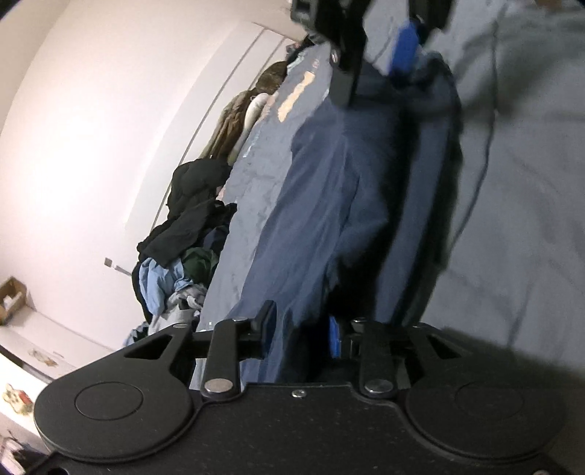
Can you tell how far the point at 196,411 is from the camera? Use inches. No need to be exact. I'd say 2in.
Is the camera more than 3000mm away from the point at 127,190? no
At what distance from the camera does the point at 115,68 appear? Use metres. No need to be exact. About 1.31m from the camera.
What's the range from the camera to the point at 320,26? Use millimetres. I'd estimate 102mm.
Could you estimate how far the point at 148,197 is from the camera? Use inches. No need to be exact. 64in from the camera.
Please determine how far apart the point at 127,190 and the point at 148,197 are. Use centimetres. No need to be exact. About 19cm apart.
